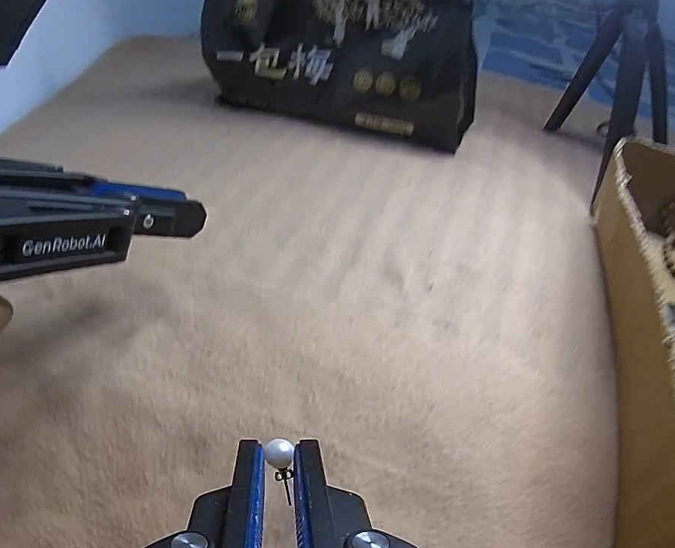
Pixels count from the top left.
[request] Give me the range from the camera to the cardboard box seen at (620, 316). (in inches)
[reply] It's roughly 8.2 inches from the lens.
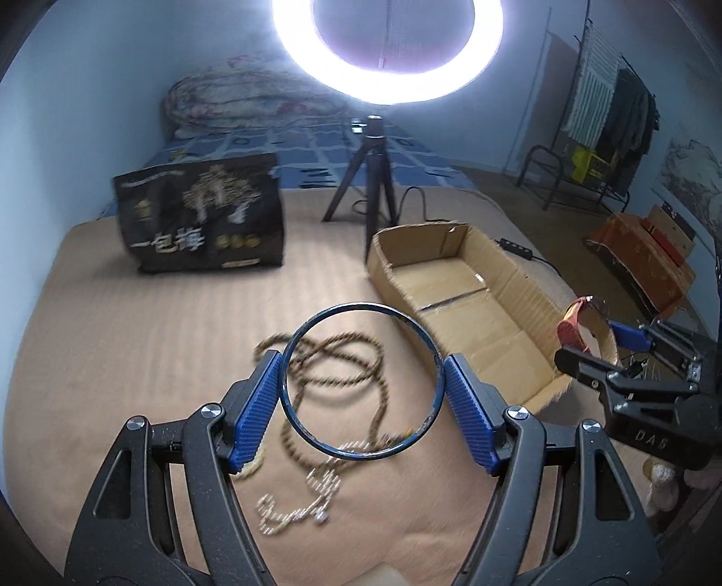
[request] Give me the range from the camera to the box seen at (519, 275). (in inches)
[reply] It's roughly 12.7 inches from the lens.
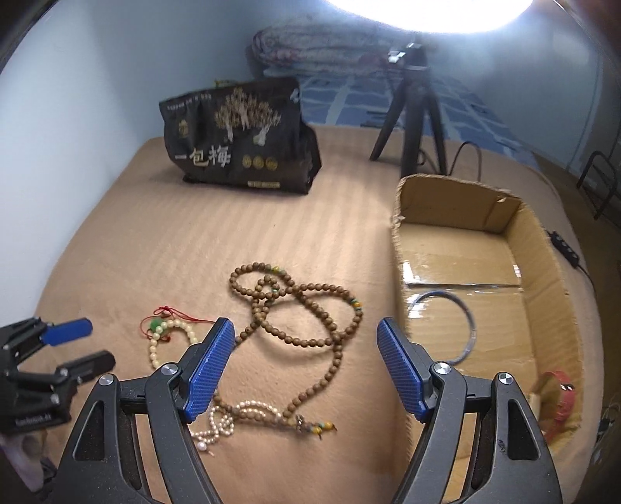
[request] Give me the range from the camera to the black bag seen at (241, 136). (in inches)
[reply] It's roughly 10.3 inches from the lens.
